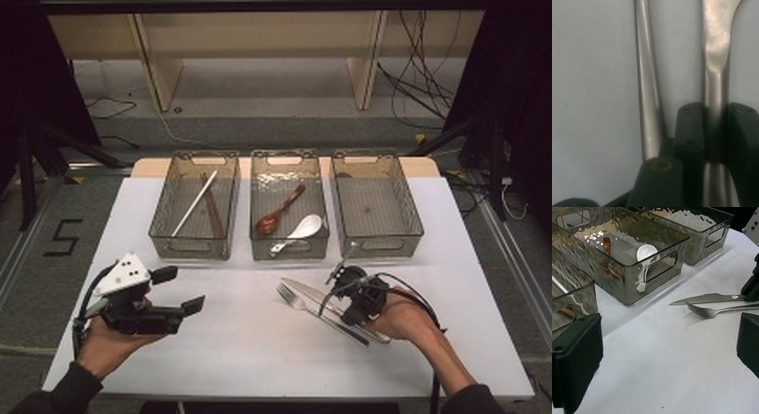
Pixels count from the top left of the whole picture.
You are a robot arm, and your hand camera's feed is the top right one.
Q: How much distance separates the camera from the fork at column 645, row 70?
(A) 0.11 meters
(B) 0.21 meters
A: A
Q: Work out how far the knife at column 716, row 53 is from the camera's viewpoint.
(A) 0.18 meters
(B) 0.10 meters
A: B
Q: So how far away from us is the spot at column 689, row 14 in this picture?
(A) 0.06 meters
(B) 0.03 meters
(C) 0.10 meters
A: C
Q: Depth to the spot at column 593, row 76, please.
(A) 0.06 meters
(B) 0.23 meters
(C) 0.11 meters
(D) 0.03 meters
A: C
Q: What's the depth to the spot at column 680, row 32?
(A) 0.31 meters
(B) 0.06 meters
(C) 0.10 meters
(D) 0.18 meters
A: C
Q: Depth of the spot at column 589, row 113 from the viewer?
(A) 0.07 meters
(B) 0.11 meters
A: B
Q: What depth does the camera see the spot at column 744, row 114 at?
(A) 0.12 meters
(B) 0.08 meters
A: B
